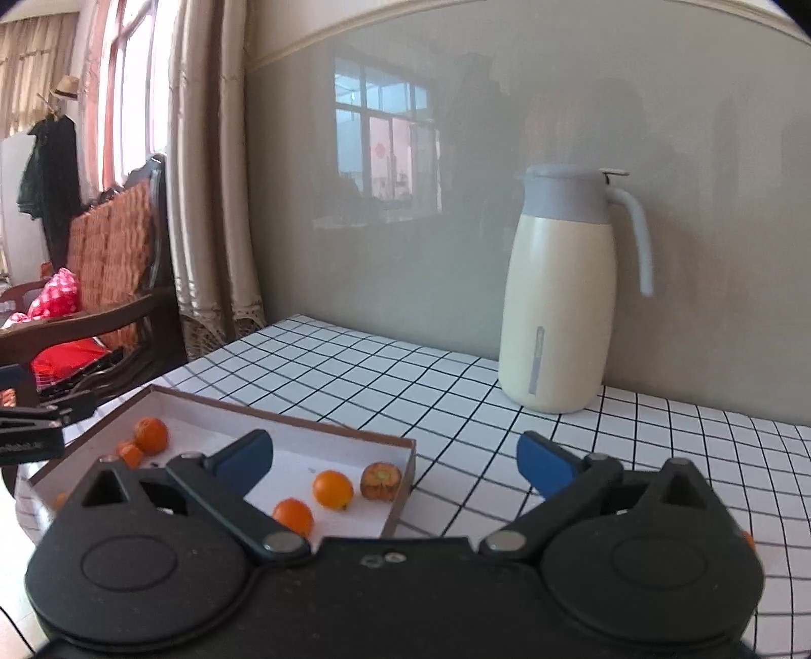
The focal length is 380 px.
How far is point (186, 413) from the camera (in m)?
0.382
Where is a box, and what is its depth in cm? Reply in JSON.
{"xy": [201, 424], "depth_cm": 38.0}
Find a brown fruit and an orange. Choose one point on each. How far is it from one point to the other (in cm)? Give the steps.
Brown fruit: at (381, 479), depth: about 29.3 cm
Orange: at (333, 490), depth: about 27.9 cm
Offset in the image plane: about 3.8 cm
Depth offset = 29.3 - 27.9 = 1.4 cm
Total distance = sqrt(offset in the image plane^2 + depth offset^2) = sqrt(3.8^2 + 1.4^2) = 4.0 cm
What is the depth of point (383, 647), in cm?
3.6
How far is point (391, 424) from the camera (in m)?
0.407
